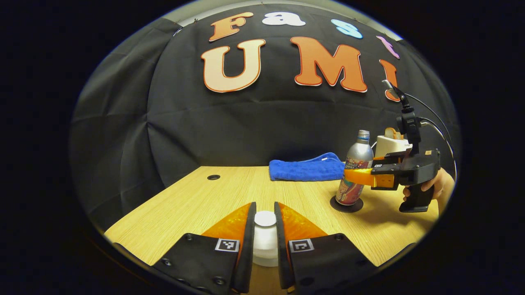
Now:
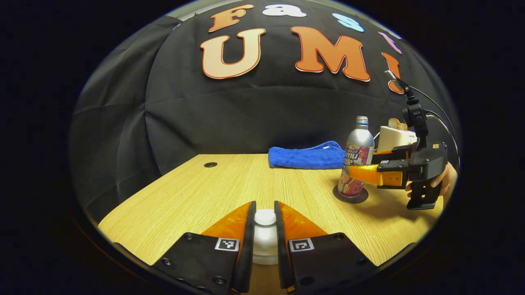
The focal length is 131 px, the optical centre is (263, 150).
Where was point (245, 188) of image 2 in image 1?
[248, 200]
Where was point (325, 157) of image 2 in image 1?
[324, 169]
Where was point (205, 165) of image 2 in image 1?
[208, 178]
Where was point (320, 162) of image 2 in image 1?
[318, 174]
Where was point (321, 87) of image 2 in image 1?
[320, 100]
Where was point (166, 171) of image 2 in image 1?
[170, 183]
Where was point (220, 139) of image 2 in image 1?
[222, 151]
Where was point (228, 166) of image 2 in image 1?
[230, 179]
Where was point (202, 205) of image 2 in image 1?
[209, 217]
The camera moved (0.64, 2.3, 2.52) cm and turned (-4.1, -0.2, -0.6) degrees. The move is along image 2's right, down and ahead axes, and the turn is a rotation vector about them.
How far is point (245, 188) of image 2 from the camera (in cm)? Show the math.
In image 1: (248, 200)
Lens distortion: too large to triangulate
Estimated depth ≈ 33.8 cm
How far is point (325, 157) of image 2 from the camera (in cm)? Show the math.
In image 1: (324, 169)
Lens distortion: too large to triangulate
Estimated depth ≈ 45.7 cm
